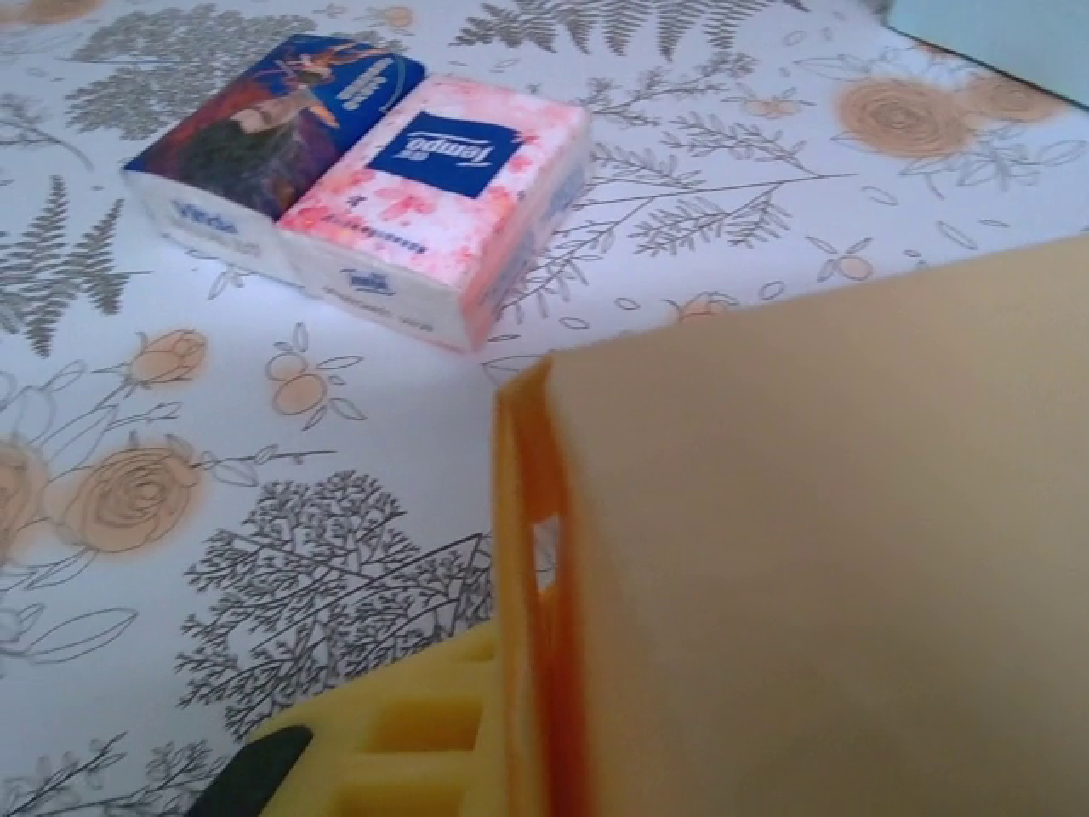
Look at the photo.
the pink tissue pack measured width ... 5.4cm
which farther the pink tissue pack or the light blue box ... the light blue box
